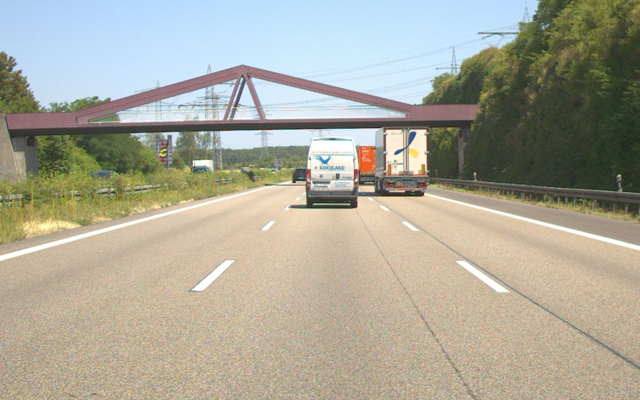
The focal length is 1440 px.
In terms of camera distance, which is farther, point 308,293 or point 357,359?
point 308,293

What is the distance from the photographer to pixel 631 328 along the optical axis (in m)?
13.7

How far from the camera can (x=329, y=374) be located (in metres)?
10.6

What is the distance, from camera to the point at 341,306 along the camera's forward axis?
1567 centimetres

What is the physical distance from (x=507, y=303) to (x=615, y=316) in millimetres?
1707

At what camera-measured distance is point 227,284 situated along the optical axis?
61.1 ft

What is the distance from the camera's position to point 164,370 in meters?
10.8

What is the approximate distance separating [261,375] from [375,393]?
1106 mm

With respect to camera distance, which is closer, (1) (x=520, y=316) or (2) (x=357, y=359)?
(2) (x=357, y=359)

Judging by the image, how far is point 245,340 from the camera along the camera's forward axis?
41.2ft

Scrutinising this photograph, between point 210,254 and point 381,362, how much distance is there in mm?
13833

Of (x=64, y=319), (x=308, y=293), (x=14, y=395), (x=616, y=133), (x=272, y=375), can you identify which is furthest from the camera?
(x=616, y=133)

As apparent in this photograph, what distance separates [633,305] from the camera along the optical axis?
52.1 ft

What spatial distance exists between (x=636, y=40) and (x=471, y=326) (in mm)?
51758

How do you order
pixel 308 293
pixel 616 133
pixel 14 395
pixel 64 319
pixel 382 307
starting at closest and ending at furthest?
1. pixel 14 395
2. pixel 64 319
3. pixel 382 307
4. pixel 308 293
5. pixel 616 133

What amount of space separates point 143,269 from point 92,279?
2.29 meters

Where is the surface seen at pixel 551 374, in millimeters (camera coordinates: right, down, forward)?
(1709, 1280, 10591)

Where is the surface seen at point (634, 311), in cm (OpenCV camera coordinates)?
(340, 120, 1548)

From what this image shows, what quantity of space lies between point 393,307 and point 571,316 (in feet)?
6.57

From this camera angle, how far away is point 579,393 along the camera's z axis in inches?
383

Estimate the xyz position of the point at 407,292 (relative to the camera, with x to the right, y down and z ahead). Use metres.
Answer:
(1.07, 1.12, 17.59)

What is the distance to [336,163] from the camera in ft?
178
